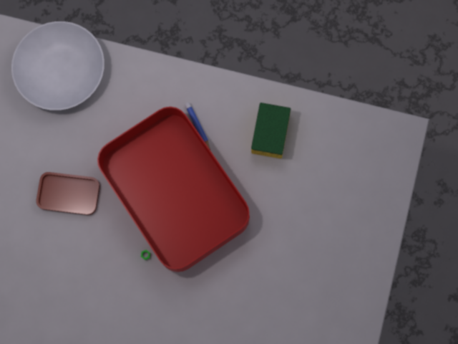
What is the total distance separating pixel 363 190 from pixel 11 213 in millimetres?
650

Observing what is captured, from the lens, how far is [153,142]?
1.66 meters

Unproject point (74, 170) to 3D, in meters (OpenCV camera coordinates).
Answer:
(-0.288, -0.003, 1.653)

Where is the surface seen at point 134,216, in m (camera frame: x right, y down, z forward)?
(-0.174, 0.081, 1.628)

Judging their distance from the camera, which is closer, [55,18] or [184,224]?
[184,224]

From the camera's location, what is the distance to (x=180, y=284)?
63.07 inches

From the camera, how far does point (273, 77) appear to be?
101.65 inches

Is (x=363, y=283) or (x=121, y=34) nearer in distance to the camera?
(x=363, y=283)

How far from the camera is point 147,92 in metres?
1.68

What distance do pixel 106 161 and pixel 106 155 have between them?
0.041ft

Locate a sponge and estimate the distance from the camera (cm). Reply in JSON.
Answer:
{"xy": [270, 130], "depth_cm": 162.0}

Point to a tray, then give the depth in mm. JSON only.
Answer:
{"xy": [68, 193], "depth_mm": 1640}

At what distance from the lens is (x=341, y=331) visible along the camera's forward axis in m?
1.58

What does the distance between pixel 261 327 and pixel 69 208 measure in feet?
1.35

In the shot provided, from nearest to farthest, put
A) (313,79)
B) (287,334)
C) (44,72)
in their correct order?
(287,334) → (44,72) → (313,79)

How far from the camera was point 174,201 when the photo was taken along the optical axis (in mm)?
1632

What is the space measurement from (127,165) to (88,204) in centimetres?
10.1

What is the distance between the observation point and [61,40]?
5.569ft

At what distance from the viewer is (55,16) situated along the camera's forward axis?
2.64 m
